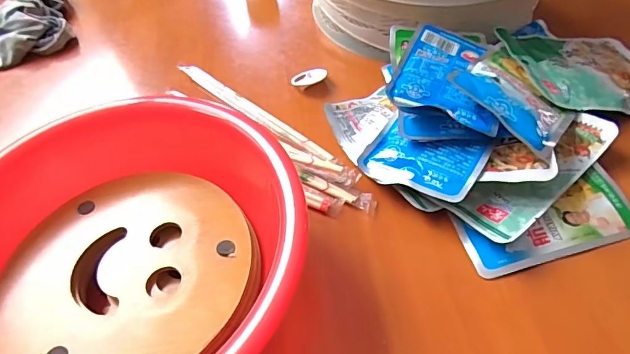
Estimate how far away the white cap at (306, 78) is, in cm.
43.2
